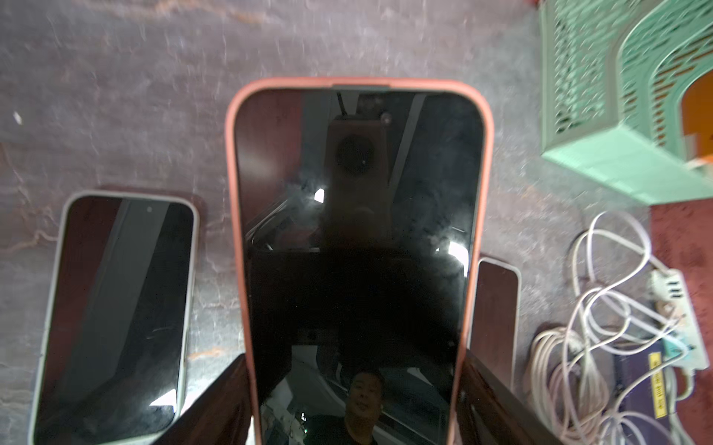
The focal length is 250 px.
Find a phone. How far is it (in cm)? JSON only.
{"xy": [328, 251], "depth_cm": 7.8}
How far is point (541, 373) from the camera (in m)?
0.307
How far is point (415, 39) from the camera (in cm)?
30.6
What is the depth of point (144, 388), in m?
0.167
